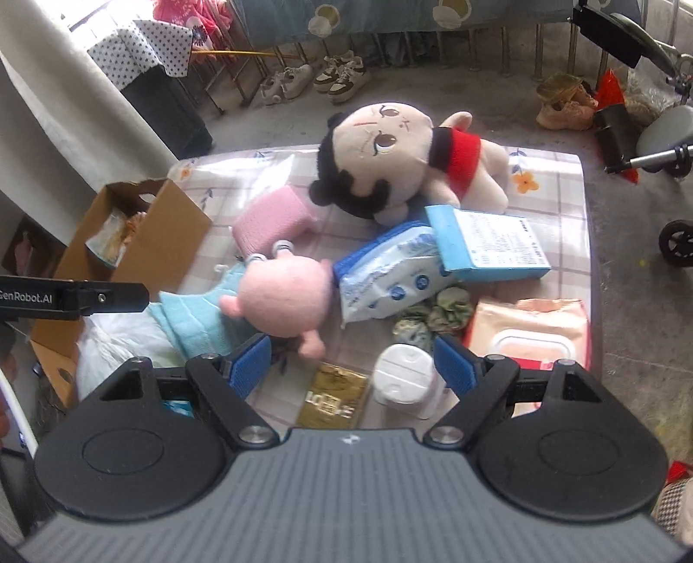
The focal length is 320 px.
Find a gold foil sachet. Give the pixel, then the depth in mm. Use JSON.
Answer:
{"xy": [336, 396], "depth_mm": 289}

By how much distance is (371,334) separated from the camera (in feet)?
1.100

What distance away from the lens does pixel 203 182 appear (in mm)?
581

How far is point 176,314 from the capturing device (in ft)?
1.040

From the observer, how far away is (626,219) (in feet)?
2.298

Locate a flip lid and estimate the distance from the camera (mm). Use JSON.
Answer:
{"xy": [529, 334], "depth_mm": 238}

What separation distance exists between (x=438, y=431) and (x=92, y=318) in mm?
383

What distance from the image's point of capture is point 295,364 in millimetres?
345

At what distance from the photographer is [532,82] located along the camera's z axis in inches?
40.13

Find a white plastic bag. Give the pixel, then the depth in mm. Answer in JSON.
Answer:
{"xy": [117, 342], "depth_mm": 274}

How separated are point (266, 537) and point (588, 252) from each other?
0.389 m

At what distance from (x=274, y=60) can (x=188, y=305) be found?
1.773 m

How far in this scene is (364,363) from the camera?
32.3 centimetres

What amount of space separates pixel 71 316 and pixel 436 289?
0.953 ft

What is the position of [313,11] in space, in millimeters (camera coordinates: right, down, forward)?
(-163, -1173, 1124)

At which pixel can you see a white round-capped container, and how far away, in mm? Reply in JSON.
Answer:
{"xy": [405, 381], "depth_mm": 246}

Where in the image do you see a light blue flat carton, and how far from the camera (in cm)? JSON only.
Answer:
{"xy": [485, 249], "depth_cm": 27.6}

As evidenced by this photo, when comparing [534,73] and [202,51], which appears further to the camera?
[202,51]

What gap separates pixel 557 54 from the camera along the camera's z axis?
897 mm

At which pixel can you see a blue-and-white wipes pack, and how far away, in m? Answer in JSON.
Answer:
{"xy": [386, 277], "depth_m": 0.293}

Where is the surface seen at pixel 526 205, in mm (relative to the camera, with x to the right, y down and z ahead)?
(213, -78, 344)

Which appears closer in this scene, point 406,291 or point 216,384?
point 216,384

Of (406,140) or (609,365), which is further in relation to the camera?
(609,365)
